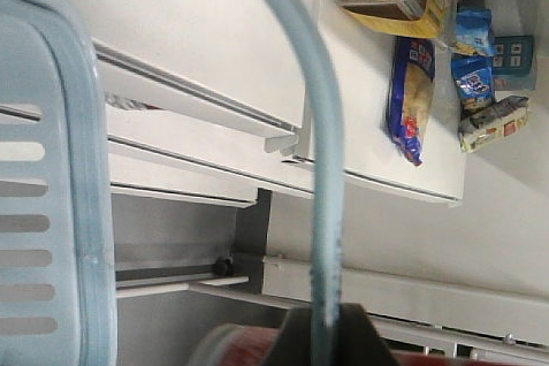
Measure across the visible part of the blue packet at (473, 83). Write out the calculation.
True size: about 7.4 cm
Endpoints: (456, 85), (491, 83)
Size in pixels = sqrt((491 - 456)^2 + (85 - 83)^2) = 35 px
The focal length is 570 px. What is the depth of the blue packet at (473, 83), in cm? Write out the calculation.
Depth = focal length * true size / size in pixels = 570 * 7.4 / 35 = 120.5 cm
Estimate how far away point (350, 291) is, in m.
1.629
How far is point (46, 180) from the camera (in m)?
0.264
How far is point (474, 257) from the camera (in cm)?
148.8
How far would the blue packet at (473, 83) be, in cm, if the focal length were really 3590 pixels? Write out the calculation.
Depth = focal length * true size / size in pixels = 3590 * 7.4 / 35 = 759.0 cm
